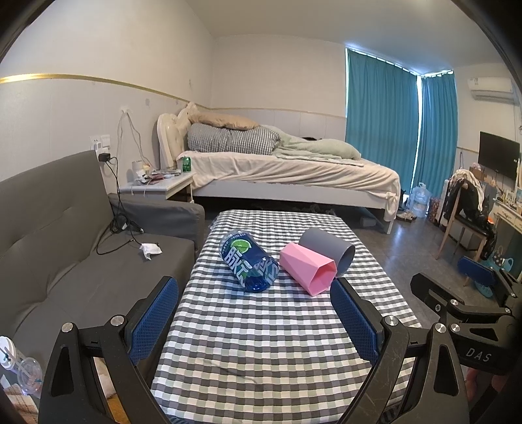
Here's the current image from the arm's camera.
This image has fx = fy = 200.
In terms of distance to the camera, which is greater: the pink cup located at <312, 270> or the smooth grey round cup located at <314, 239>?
the smooth grey round cup
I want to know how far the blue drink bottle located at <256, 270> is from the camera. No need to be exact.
0.30 meters
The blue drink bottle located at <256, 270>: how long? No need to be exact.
0.12 meters
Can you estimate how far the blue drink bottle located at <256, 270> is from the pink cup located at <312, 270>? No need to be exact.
0.09 meters
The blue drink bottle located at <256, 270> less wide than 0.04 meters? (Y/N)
N
